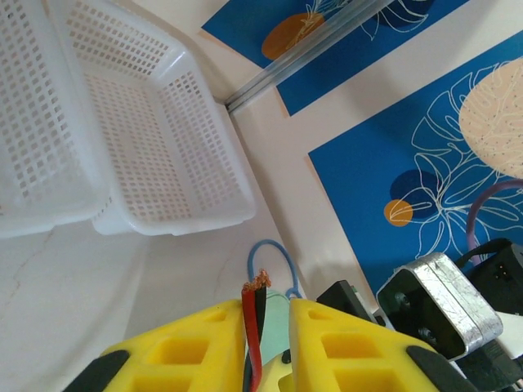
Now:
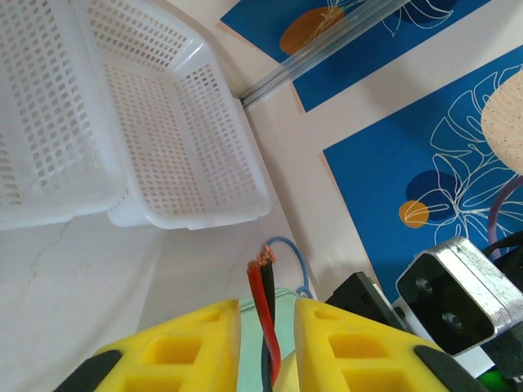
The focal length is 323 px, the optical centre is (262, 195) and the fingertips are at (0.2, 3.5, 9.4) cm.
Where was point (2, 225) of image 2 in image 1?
out of view
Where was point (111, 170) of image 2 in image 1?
[93, 178]
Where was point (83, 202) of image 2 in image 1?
[65, 211]
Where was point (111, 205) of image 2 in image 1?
[94, 213]
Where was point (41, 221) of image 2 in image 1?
[22, 231]
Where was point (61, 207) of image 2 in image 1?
[44, 217]
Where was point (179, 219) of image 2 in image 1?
[164, 225]
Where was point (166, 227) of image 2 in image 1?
[150, 233]
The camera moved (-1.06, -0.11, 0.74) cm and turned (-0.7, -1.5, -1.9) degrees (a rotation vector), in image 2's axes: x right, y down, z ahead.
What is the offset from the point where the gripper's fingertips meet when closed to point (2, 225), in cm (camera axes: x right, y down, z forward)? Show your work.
In image 1: out of view, so can't triangulate
Depth ≈ 21.3 cm
Right of the camera ≈ -17.4 cm
Down from the camera ≈ 2.0 cm
From the fingertips = (right, down, depth) - fingertips = (-17.4, 2.0, 21.3) - (0.2, 3.5, 9.4) = (-17.6, -1.5, 11.9) cm
Is that point where the fingertips would close? no
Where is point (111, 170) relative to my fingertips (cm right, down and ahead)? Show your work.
In image 1: (93, 178)
Lens distortion: small
Corrected for the turn = (93, 178) rotated by (0.7, 1.5, 1.9) degrees = (104, 169)
Parallax in x = 104 - 111 = -7 px, too small to triangulate
Depth ≈ 30.4 cm
Right of the camera = (x - centre x) · depth / focal length = (111 - 262) · 30.4 / 323 = -14.2 cm
Down from the camera = (y - centre y) · depth / focal length = (170 - 195) · 30.4 / 323 = -2.4 cm
From the fingertips = (right, down, depth) - fingertips = (-14.2, -2.4, 30.4) - (0.2, 3.5, 9.4) = (-14.4, -5.9, 21.0) cm
Is that point where the fingertips would close? no
